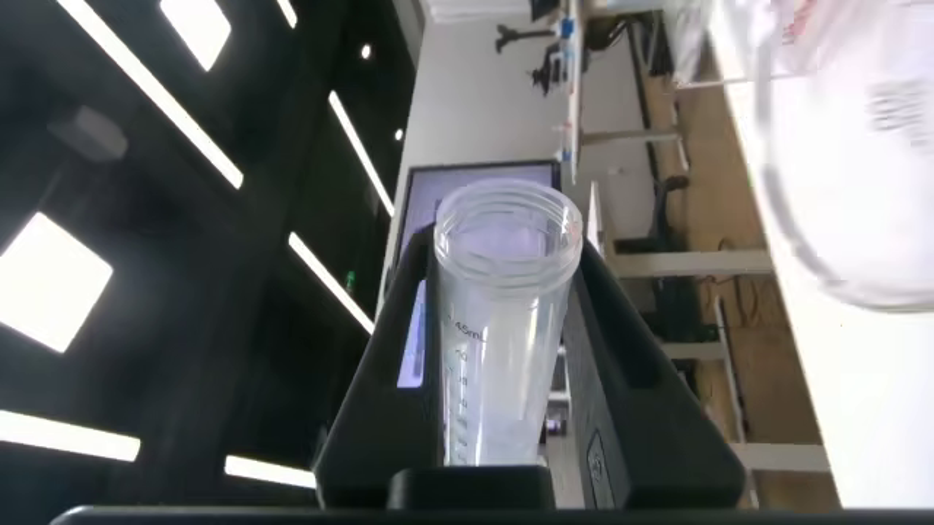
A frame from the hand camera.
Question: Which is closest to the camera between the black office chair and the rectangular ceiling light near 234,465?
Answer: the black office chair

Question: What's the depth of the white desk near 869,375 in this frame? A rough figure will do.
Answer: about 23 centimetres

